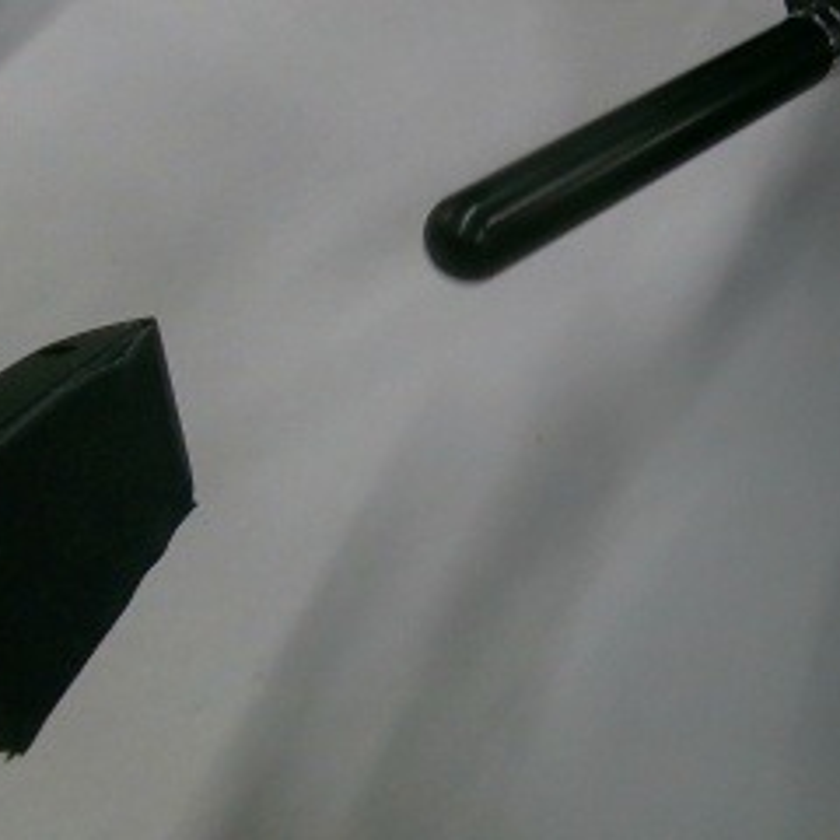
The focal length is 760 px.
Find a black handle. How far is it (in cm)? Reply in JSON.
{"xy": [540, 197], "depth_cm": 10.0}
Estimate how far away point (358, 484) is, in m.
0.15
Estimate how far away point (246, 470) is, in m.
0.15
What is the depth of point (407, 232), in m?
0.17
